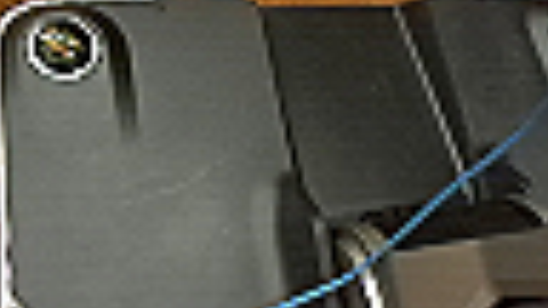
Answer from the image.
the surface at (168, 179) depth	42cm.
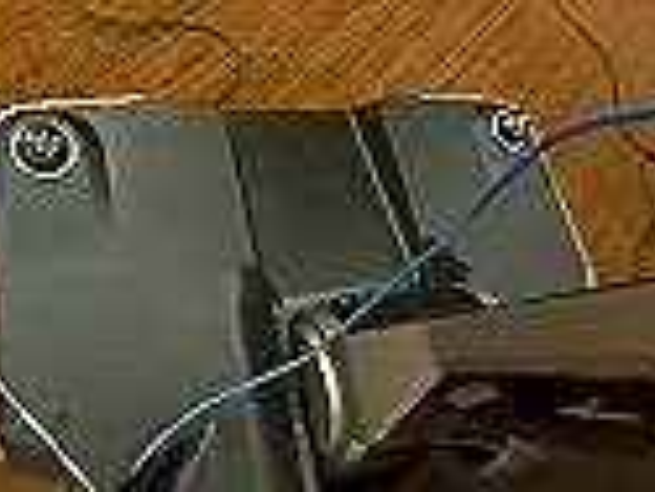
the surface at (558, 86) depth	114cm.
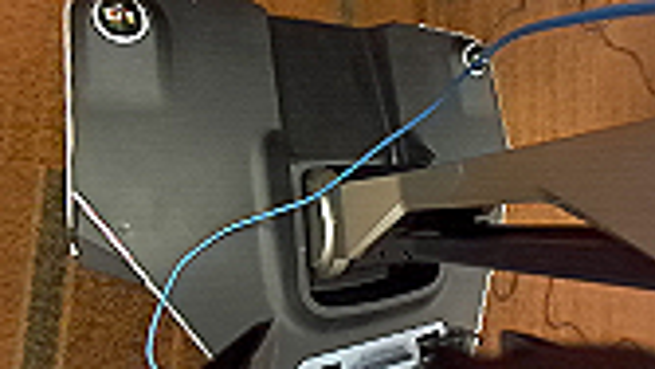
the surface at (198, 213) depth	40cm.
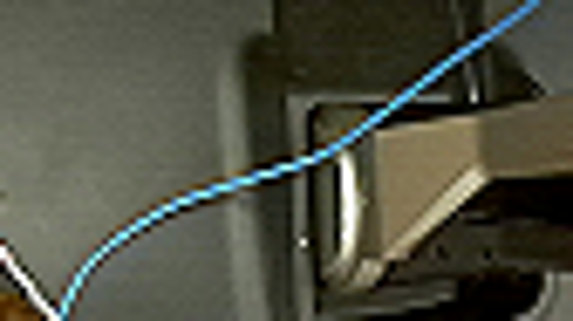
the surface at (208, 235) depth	42cm.
